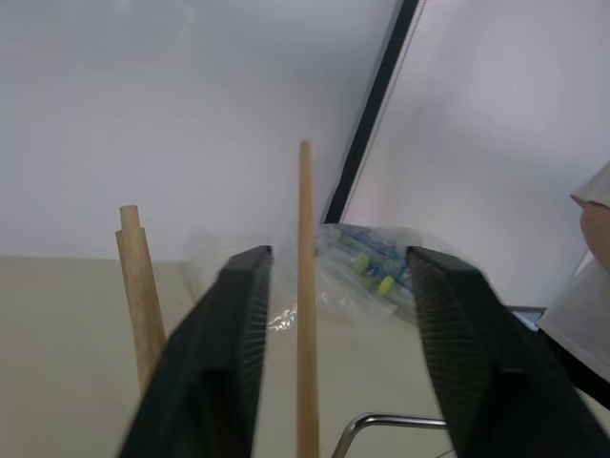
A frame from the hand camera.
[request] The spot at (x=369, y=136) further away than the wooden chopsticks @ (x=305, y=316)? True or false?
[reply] True
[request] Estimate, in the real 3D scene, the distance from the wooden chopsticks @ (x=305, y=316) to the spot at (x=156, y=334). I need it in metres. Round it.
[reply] About 0.05 metres
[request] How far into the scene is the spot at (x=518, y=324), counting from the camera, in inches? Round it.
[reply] About 3 inches
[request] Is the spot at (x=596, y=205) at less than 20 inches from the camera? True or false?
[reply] False
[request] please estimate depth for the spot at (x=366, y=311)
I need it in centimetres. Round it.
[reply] About 52 centimetres
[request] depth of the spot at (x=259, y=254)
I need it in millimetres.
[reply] About 102 millimetres
